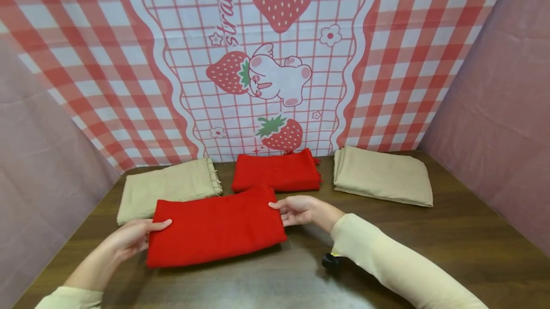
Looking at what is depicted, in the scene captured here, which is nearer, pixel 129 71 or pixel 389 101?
pixel 129 71

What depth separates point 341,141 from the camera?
670mm

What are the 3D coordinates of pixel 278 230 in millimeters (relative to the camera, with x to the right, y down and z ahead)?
(17, 174, 426)

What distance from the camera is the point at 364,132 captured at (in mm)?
641

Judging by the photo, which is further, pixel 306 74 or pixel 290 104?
pixel 290 104

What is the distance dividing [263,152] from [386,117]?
385mm

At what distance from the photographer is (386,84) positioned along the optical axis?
54.1cm

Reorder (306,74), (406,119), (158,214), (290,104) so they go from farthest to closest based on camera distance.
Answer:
(406,119) > (290,104) > (306,74) > (158,214)

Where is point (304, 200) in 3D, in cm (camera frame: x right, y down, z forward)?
(6.9, 10.3, 41.7)

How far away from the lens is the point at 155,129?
1.924 feet

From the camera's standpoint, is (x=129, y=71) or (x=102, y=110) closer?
(x=129, y=71)

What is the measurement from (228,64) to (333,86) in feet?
0.883

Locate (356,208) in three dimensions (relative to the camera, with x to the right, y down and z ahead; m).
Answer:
(0.219, 0.152, 0.526)

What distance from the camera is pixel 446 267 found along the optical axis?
0.394 meters

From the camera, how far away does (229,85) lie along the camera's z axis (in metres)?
0.512

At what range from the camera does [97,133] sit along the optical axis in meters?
0.580

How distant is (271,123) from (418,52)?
40.6cm

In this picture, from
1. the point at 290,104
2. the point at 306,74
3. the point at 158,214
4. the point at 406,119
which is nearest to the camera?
the point at 158,214

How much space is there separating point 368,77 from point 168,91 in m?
0.494

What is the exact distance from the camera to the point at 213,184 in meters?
0.577

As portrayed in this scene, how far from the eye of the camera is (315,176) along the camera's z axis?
56.4 cm

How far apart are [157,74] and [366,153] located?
590mm

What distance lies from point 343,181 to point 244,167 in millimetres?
285
